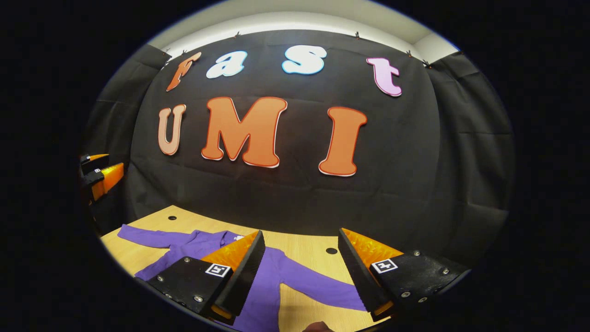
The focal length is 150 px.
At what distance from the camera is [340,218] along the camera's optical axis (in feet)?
2.102

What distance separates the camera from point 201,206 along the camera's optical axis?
2.151 ft

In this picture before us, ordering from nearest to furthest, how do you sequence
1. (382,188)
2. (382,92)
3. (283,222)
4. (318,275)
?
(318,275), (382,92), (382,188), (283,222)

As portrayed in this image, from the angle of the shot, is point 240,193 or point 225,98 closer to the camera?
point 225,98

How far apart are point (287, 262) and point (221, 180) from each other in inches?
18.57

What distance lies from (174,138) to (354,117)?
824mm

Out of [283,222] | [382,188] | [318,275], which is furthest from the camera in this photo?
[283,222]

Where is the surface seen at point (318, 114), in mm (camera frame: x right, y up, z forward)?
(83, 232, 504)

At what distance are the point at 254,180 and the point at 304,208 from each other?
0.258m

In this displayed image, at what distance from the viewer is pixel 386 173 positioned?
560 mm

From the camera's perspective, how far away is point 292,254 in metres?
0.513

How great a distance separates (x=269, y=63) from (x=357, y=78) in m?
0.366

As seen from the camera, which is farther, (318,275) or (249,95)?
(249,95)

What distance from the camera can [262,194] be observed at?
612 millimetres

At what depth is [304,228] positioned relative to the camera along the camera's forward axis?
67.1cm

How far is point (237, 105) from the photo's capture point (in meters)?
0.492

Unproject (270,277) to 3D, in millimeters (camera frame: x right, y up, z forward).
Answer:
(-80, -389, 349)

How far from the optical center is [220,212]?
66.9cm

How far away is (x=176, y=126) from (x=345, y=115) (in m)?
0.766

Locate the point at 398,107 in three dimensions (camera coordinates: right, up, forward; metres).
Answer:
(0.454, 0.318, 0.478)

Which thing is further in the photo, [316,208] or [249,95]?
[316,208]

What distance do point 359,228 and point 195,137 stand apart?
92.5 centimetres

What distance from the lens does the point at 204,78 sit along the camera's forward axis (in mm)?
456
